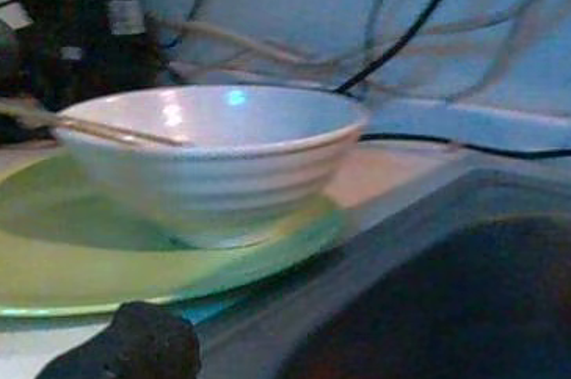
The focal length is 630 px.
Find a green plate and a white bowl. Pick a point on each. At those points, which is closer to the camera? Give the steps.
Green plate: pixel (29, 241), depth ≈ 33.1 cm
White bowl: pixel (265, 147), depth ≈ 26.8 cm
Compare the depths: 26.8 < 33.1
Closer: white bowl
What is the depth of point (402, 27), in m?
0.530
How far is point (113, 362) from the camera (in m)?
0.076
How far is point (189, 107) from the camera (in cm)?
38.4
